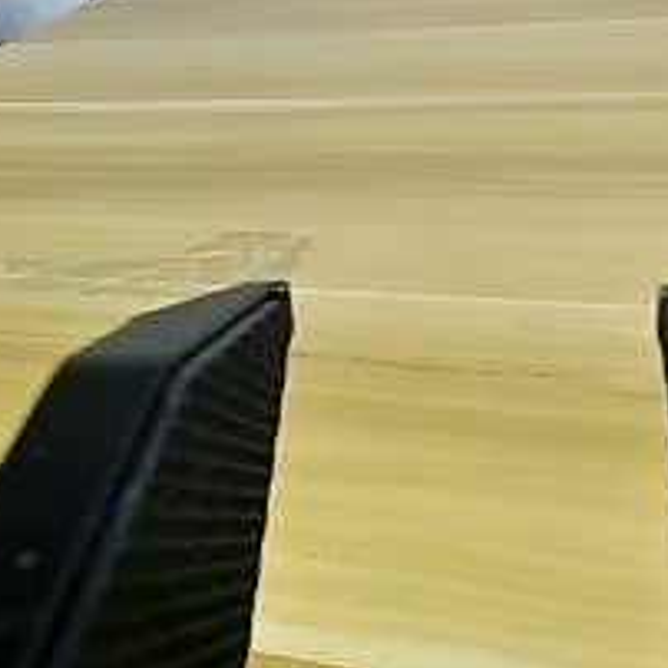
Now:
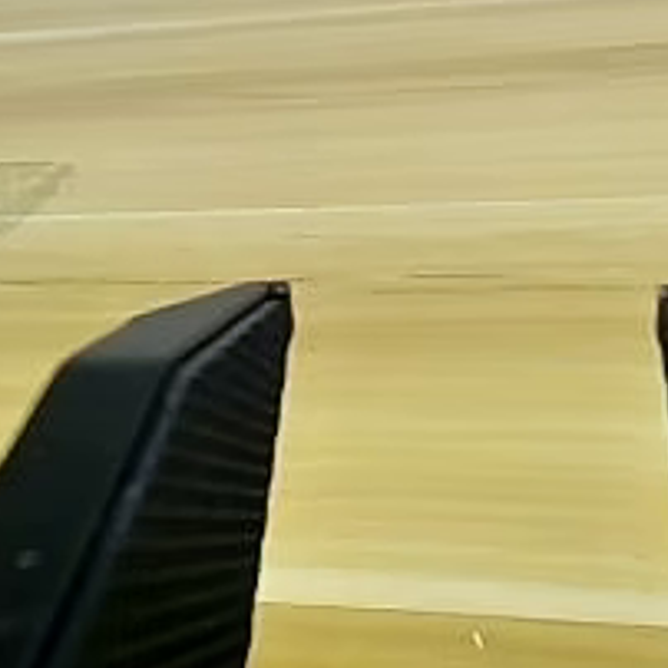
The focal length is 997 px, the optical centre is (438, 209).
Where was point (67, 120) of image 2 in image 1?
[298, 192]
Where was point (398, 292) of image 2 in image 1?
[639, 396]
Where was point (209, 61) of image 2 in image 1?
[425, 140]
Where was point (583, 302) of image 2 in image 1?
out of view
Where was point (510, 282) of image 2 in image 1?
out of view
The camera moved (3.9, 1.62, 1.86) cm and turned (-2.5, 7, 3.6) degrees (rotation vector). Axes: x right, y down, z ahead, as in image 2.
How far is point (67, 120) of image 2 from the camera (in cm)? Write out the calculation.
Same point in image 1: (298, 192)
Lens distortion: small
Corrected for the turn = (298, 192) rotated by (2.5, -7, -3.6) degrees = (169, 160)
Parallax in x = 169 - 67 = 102 px
Pixels from centre = 169 - 438 = -269 px
Depth = (focal length * move right - pixels from centre * move ahead) / parallax = (997 * 3.9 - (-269) * 1.86) / 102 = (3888.3 - (-500.34)) / 102 = 4388.64 / 102 = 43.0 cm
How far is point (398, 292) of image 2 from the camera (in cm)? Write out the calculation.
Same point in image 1: (639, 396)
Lens distortion: small
Corrected for the turn = (639, 396) rotated by (2.5, -7, -3.6) degrees = (523, 340)
Parallax in x = 523 - 398 = 125 px
Pixels from centre = 523 - 438 = 85 px
Depth = (focal length * move right - pixels from centre * move ahead) / parallax = (997 * 3.9 - 85 * 1.86) / 125 = (3888.3 - 158.1) / 125 = 3730.2 / 125 = 29.8 cm
